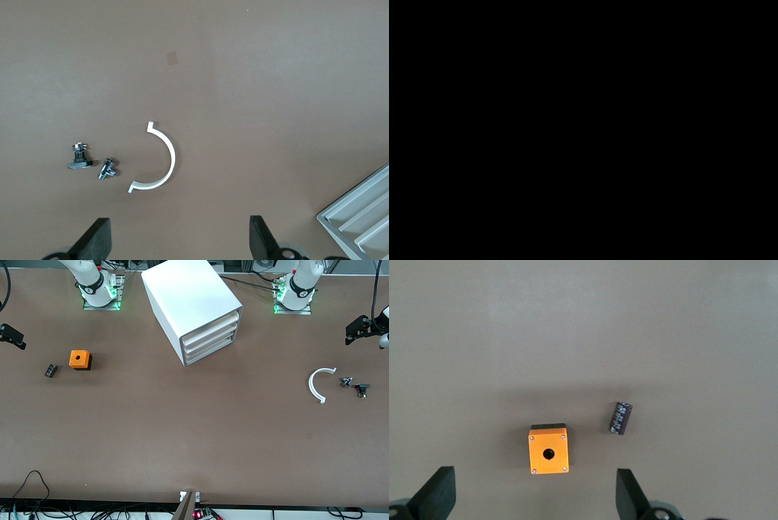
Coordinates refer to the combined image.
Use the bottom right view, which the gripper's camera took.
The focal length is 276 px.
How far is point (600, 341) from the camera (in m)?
0.545
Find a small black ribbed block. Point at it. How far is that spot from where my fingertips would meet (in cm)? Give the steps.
Where the fingertips would meet: pixel (538, 475), depth ≈ 16.4 cm
Small black ribbed block: pixel (620, 418), depth ≈ 54.0 cm
Forward = object depth - fingertip depth = 54.0 - 16.4 = 37.6 cm
Right of the fingertips ≈ 13.6 cm
Down from the fingertips ≈ 2.5 cm
Total distance = √(forward² + right² + down²) = √(37.6² + 13.6² + 2.5²) = 40.1 cm
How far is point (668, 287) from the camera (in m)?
0.530
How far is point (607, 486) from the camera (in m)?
0.587
